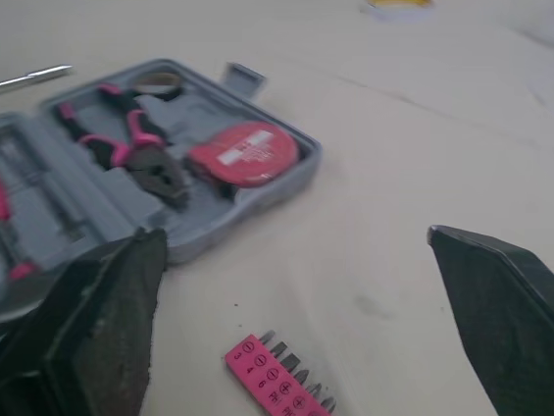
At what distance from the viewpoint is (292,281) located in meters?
0.192

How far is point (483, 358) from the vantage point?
0.078 metres

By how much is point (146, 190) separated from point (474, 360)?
7.36 inches

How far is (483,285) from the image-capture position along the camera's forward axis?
7.7cm

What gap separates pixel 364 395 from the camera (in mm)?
154

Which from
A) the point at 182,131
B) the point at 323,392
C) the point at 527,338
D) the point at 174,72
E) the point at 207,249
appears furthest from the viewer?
the point at 174,72

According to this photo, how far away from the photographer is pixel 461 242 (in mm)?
85

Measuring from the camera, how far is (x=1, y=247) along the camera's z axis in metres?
0.193

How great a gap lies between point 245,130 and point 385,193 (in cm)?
9.6

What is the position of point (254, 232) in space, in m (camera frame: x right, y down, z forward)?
(-0.013, 0.013, 0.214)

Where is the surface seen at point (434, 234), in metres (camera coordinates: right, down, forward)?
(0.040, 0.007, 0.097)

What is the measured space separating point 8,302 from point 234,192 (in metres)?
0.119

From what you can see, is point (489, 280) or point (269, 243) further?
point (269, 243)

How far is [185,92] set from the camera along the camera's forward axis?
12.08 inches

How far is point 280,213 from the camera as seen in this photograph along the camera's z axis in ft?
0.736

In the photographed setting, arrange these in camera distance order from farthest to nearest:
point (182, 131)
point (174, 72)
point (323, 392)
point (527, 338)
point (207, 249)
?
point (174, 72) > point (182, 131) > point (207, 249) > point (323, 392) > point (527, 338)

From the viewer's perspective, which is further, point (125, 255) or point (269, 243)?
point (269, 243)

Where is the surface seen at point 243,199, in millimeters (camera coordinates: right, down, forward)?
(-18, -5, 210)

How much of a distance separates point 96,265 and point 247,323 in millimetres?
117

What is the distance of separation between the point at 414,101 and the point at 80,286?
0.304 meters

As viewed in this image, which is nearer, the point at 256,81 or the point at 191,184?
the point at 191,184

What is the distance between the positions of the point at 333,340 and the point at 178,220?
0.102 meters

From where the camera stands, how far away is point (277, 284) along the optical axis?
0.191 metres
